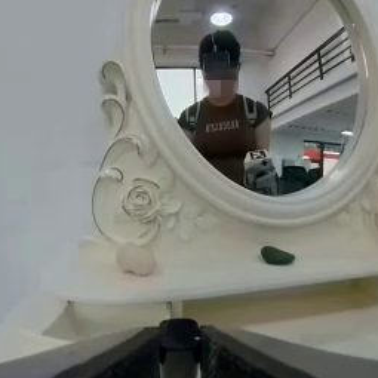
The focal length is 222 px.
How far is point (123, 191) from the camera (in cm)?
35.5
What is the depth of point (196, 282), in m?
0.27
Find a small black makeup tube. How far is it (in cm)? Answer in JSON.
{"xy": [178, 375], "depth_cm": 9.6}
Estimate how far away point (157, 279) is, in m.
0.28
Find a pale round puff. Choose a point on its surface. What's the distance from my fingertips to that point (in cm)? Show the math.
Where the fingertips would meet: pixel (191, 316), depth ≈ 11.0 cm
Pale round puff: pixel (137, 258), depth ≈ 29.3 cm
Ahead = object depth - fingertip depth = 29.3 - 11.0 = 18.3 cm
Right of the fingertips ≈ -6.1 cm
Down from the fingertips ≈ 0.6 cm
Straight-line distance = √(ahead² + right² + down²) = √(18.3² + (-6.1)² + 0.6²) = 19.3 cm
